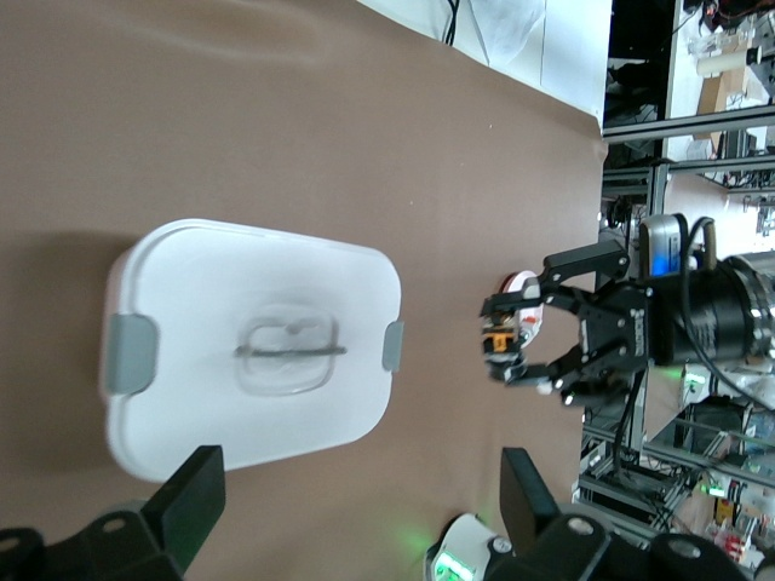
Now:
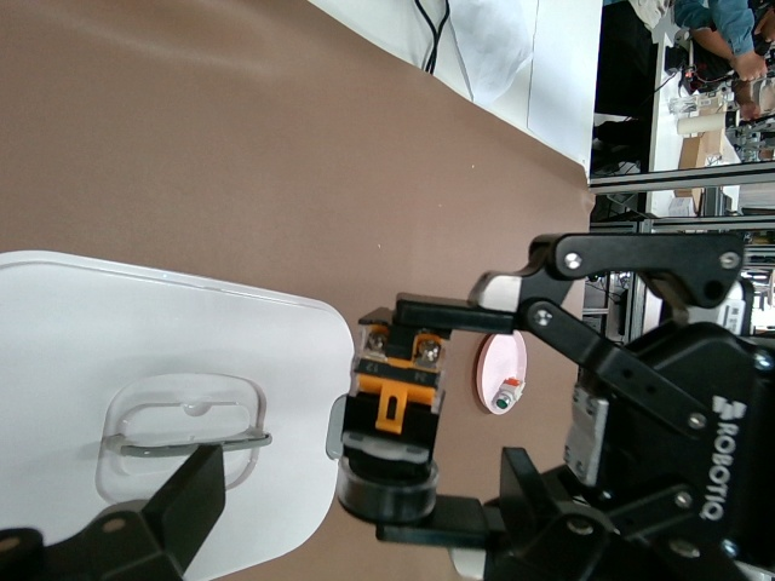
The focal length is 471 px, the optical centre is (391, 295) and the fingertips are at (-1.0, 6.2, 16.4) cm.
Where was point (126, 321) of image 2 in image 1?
[247, 266]
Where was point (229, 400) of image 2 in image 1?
[313, 323]
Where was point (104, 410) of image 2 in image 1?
[238, 328]
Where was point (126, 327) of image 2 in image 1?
[248, 270]
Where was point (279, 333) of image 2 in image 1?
[345, 274]
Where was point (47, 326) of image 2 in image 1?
[203, 270]
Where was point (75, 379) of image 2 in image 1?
[220, 306]
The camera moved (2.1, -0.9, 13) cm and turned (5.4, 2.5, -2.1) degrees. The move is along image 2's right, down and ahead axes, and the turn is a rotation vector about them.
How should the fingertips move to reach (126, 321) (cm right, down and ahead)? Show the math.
Same point in image 1: (247, 266)
Lens distortion: small
Corrected for the turn = (247, 266) rotated by (-5.4, -2.5, 2.1) degrees = (225, 305)
Disparity in x = 225 − 126 = 99 px
Pixels from centre = 225 − 391 = -166 px
Depth = (focal length × move right − pixels from centre × move ahead) ÷ disparity = (471 × 2.1 − (-166) × 13) ÷ 99 = (989.1 − (-2158)) ÷ 99 = 3147.1 ÷ 99 = 31.8 cm
Right of the camera ≈ -18.1 cm
Down from the camera ≈ 1.8 cm
Offset = (right, down, depth) − fingertips = (-18.1, 1.8, 31.8) − (-1.0, 6.2, 16.4) = (-17.1, -4.4, 15.4) cm
Would closing now pinch that exact spot? no
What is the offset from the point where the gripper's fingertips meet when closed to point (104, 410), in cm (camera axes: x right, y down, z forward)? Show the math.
Same point in image 1: (238, 328)
Lens distortion: small
Corrected for the turn = (238, 328) rotated by (-5.4, -2.5, 2.1) degrees = (211, 368)
Disparity in x = 211 − 104 = 107 px
Pixels from centre = 211 − 391 = -180 px
Depth = (focal length × move right − pixels from centre × move ahead) ÷ disparity = (471 × 2.1 − (-180) × 13) ÷ 107 = (989.1 − (-2340)) ÷ 107 = 3329.1 ÷ 107 = 31.1 cm
Right of the camera ≈ -19.2 cm
Down from the camera ≈ 7.7 cm
Offset = (right, down, depth) − fingertips = (-19.2, 7.7, 31.1) − (-1.0, 6.2, 16.4) = (-18.2, 1.5, 14.7) cm
Would closing now pinch that exact spot? no
